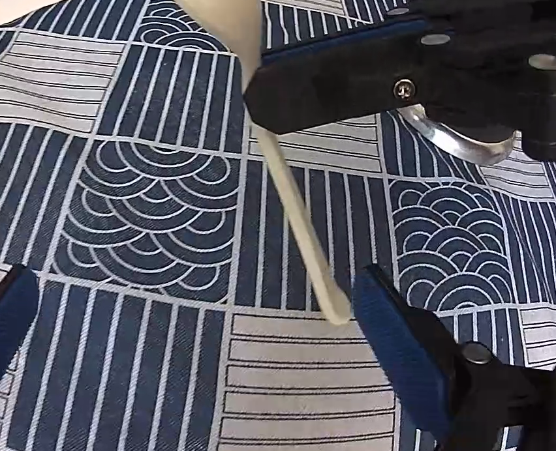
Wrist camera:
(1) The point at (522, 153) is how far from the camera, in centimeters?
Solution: Maybe 25.4 centimeters.
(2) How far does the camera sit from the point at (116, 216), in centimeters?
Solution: I'd estimate 15.9 centimeters.
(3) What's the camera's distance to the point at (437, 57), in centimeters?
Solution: 7.7 centimeters.
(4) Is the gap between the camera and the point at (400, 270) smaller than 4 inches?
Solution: No
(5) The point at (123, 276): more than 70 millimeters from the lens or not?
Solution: Yes
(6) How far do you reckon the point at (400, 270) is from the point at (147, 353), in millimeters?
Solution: About 116 millimeters, straight-line.
